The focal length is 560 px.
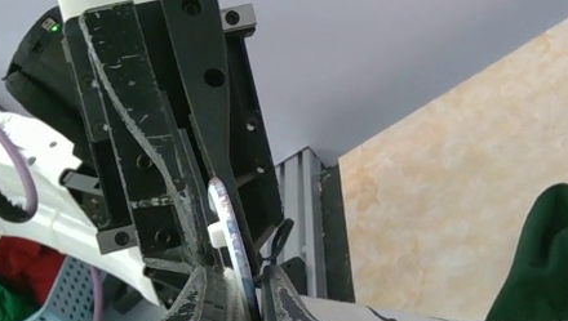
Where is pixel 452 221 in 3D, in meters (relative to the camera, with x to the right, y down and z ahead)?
(0.150, 0.055, 0.502)

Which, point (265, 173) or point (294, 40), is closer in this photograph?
point (265, 173)

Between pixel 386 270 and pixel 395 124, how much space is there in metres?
0.220

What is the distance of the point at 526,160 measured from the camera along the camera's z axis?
496 mm

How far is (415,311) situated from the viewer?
45.5 centimetres

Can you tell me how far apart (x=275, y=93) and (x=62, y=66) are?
1.502 feet

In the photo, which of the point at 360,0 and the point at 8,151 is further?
the point at 360,0

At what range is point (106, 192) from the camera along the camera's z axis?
0.230m

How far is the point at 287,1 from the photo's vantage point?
2.175 ft

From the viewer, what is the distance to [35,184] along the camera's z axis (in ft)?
1.321

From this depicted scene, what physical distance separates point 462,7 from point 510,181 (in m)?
0.258

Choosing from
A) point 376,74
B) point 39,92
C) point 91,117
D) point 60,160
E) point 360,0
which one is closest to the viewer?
point 91,117

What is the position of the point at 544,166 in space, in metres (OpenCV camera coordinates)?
(0.218, 0.006, 0.478)

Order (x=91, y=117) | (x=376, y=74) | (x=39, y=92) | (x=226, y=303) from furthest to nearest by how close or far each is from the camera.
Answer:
(x=376, y=74), (x=39, y=92), (x=91, y=117), (x=226, y=303)

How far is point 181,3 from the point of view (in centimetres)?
21.1

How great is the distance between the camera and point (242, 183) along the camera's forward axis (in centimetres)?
21.8

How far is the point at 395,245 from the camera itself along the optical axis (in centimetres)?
52.5

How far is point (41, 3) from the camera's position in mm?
656

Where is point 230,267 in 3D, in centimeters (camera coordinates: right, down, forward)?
(-1.4, 2.7, 13.9)

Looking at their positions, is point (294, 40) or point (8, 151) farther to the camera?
point (294, 40)

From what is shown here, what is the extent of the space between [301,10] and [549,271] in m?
0.417

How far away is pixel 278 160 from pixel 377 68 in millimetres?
184

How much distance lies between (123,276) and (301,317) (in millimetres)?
378
